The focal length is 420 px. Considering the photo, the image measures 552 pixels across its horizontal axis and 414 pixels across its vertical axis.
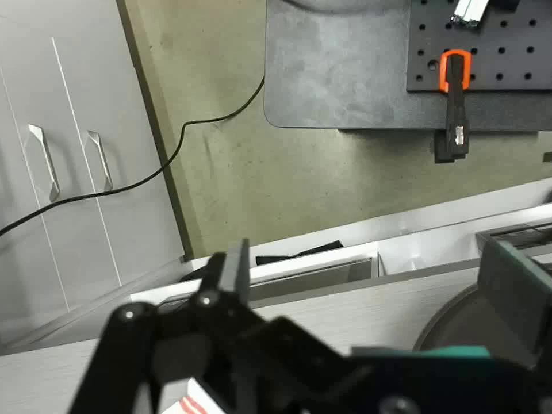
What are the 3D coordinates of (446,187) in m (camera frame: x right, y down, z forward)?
(0.600, -0.068, 1.471)

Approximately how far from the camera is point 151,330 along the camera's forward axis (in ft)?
0.335

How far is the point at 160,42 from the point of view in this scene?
1699 millimetres

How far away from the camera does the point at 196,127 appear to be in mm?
1698

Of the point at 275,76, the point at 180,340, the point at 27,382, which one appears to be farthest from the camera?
the point at 27,382

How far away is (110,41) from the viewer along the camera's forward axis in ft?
4.809

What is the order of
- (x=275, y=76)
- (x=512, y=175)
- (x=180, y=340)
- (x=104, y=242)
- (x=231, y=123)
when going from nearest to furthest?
(x=180, y=340) < (x=275, y=76) < (x=104, y=242) < (x=512, y=175) < (x=231, y=123)

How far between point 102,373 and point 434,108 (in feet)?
1.654

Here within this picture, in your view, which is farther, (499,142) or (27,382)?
(499,142)

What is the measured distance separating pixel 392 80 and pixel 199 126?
1.269 metres

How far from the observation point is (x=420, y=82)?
50.2 centimetres

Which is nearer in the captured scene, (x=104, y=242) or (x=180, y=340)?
(x=180, y=340)

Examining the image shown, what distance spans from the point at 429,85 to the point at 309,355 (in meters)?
0.481

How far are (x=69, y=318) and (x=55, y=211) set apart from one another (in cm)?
25.7

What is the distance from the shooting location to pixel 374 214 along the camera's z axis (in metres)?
1.551

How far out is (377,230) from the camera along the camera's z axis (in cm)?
140.0

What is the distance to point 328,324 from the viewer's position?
0.560 metres

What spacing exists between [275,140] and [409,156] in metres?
0.498

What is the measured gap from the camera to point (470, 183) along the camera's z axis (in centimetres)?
144.7

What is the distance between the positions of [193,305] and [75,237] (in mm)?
1088

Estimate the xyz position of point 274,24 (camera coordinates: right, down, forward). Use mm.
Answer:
(-2, -238, 551)

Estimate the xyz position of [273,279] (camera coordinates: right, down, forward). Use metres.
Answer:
(-0.004, 0.155, 0.904)
